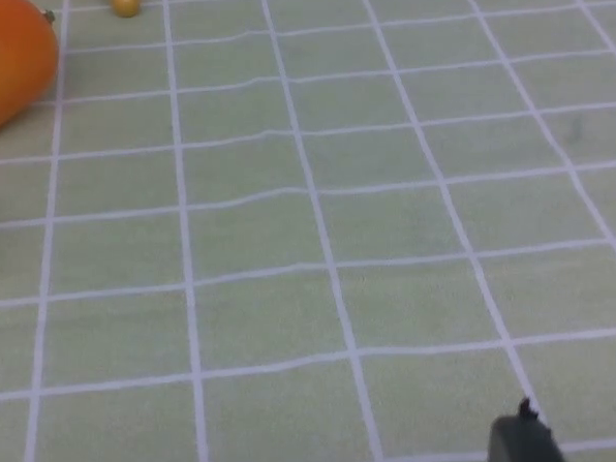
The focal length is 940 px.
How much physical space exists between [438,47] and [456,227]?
125mm

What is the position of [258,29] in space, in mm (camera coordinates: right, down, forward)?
(-23, -95, 446)

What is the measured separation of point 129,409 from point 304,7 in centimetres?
25.2

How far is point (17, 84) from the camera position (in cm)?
36.5

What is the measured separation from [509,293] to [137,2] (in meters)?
0.25

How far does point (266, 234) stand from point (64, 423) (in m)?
0.10

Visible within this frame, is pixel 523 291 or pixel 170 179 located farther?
pixel 170 179

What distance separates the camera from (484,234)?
33.2 cm

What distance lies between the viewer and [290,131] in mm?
382

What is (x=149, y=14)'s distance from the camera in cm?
46.1

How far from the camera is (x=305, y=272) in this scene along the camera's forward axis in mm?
319

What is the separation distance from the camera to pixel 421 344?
293 millimetres

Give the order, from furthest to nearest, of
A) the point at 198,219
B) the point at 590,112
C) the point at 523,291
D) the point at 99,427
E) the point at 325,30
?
the point at 325,30, the point at 590,112, the point at 198,219, the point at 523,291, the point at 99,427

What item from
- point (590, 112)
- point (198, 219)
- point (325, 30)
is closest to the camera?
point (198, 219)

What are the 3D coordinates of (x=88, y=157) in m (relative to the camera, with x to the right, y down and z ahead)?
(-0.088, -0.029, 0.372)

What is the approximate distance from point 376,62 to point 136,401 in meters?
0.21

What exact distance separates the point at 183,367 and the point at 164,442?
29mm

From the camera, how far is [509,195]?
1.138ft

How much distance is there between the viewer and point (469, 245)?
1.074 feet

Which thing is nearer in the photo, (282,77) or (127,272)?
(127,272)

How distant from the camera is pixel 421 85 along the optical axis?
15.95 inches

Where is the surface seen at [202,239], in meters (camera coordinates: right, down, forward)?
(-0.038, 0.003, 0.334)

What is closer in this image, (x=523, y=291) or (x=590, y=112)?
(x=523, y=291)
